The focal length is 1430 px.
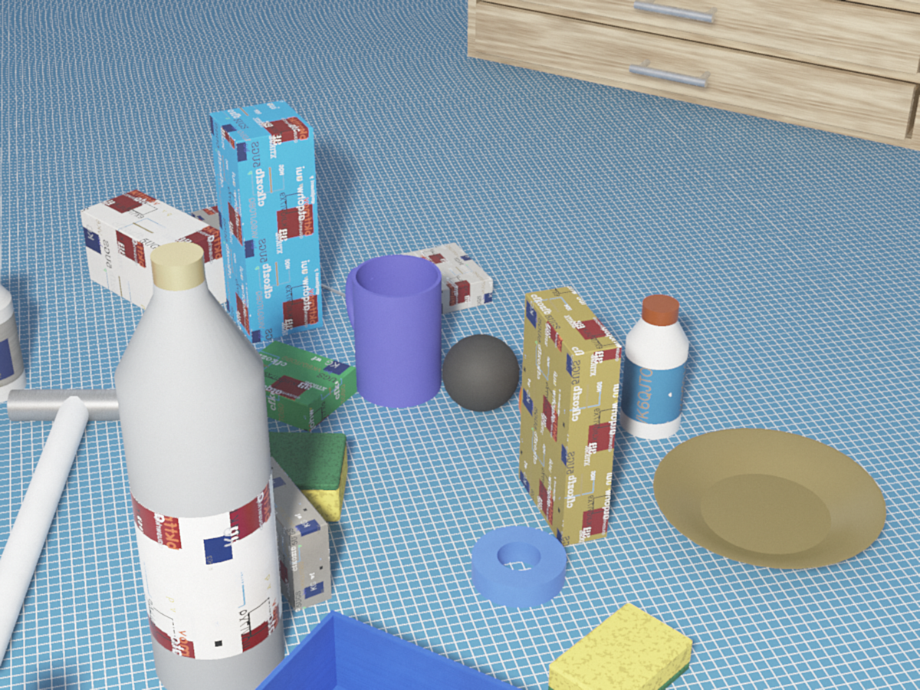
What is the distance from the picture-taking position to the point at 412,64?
194.5cm

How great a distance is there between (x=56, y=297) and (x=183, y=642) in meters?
0.58

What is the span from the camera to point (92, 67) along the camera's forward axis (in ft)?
6.32

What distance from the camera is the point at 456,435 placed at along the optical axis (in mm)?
1201

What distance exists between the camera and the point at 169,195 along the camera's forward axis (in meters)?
1.59

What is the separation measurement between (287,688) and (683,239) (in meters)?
0.78

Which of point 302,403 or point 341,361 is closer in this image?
point 302,403

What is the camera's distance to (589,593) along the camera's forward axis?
1.03 meters

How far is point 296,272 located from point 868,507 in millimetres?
544

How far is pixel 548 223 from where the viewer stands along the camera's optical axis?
153.9cm

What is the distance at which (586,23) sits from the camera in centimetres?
185.0

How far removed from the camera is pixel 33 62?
6.359ft

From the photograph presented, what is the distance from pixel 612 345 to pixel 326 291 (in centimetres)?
47.6

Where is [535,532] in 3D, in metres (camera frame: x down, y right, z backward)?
(0.139, 0.056, -1.063)

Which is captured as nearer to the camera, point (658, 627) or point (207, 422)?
point (207, 422)

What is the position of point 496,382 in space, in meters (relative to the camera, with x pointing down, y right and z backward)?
(0.032, 0.030, -1.192)

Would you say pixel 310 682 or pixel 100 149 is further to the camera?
pixel 100 149

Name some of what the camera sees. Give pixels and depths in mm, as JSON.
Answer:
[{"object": "ball", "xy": [481, 372], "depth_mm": 1189}]
